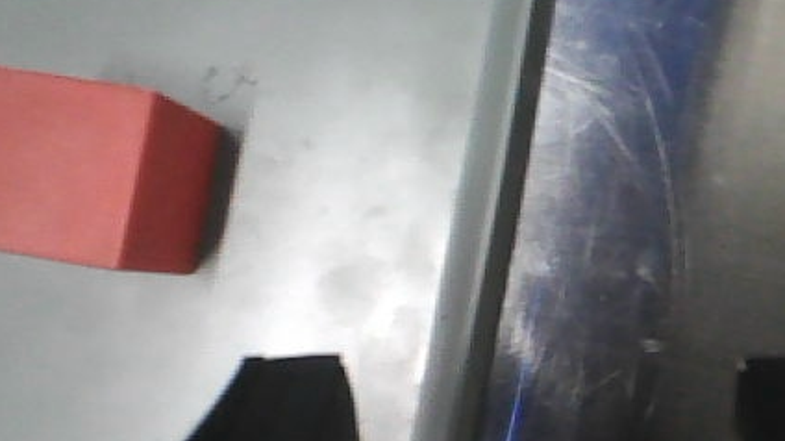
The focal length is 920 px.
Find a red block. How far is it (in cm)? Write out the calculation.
Location: (78, 171)
Edges: (69, 260), (97, 82)
Size in the image = sqrt((97 - 69)^2 + (260 - 82)^2) = 180 px
True size ≈ 3.5 cm
Distance from the camera = focal length * true size / size in the image = 920 * 3.5 / 180 = 17.9 cm
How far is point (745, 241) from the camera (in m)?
0.208
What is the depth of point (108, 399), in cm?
20.6
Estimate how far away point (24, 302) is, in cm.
21.0
